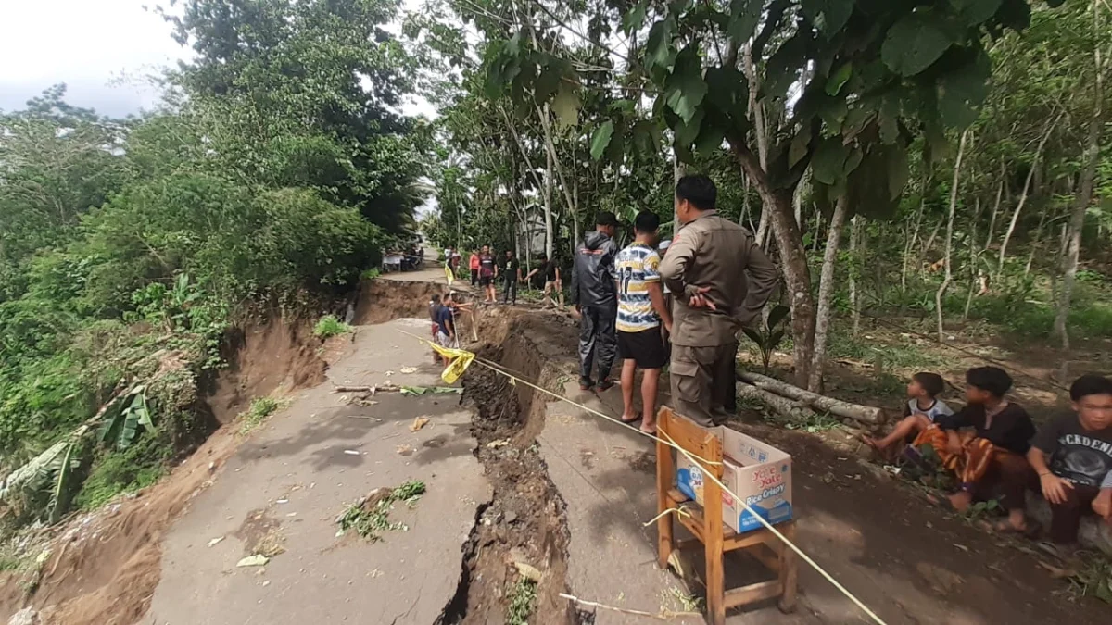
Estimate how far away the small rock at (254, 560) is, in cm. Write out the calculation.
Edges: (236, 563), (269, 560)
True span: about 24.1 cm
Apparent span = sqrt((269 - 236)^2 + (563 - 560)^2) = 33 px
Focal length: about 500 px
Distance = focal length * true span / apparent span = 500 * 24.1 / 33 = 365.2 cm
